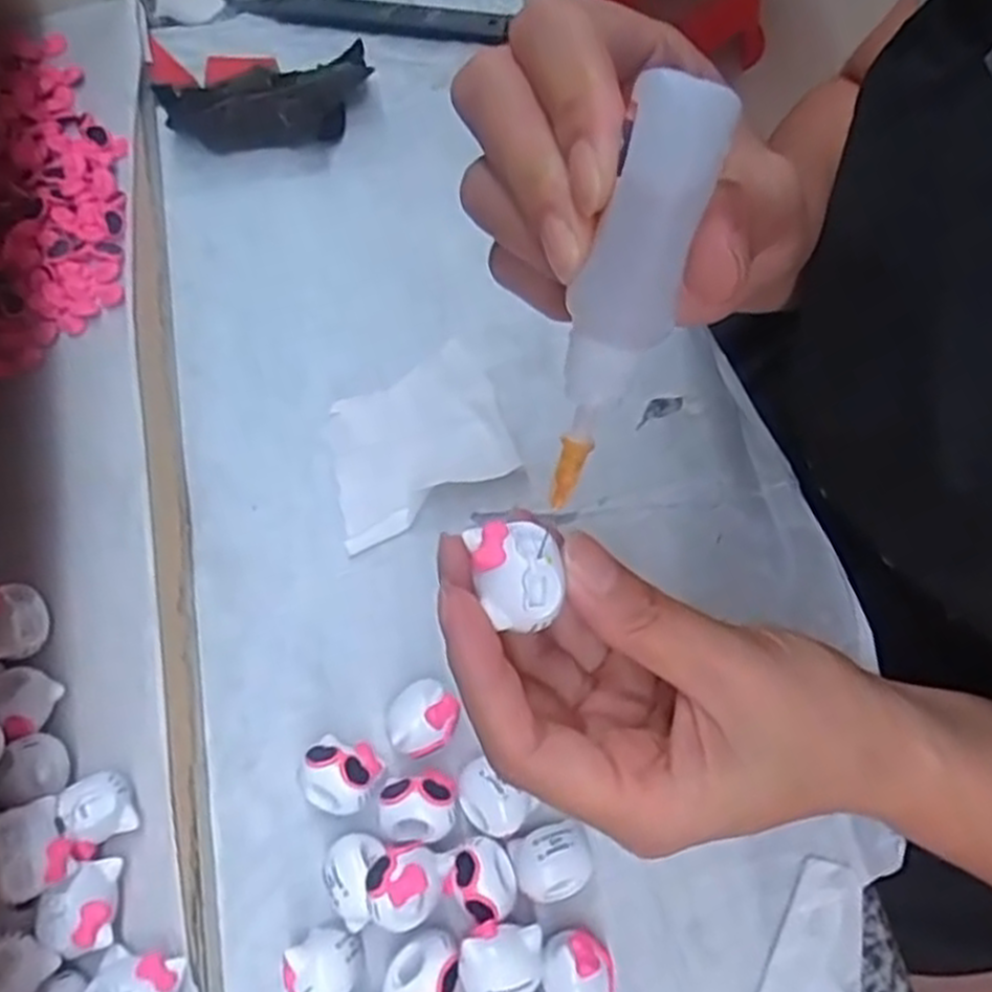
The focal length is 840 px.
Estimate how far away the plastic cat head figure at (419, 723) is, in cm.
29.0
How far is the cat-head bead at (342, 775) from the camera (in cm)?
28.2
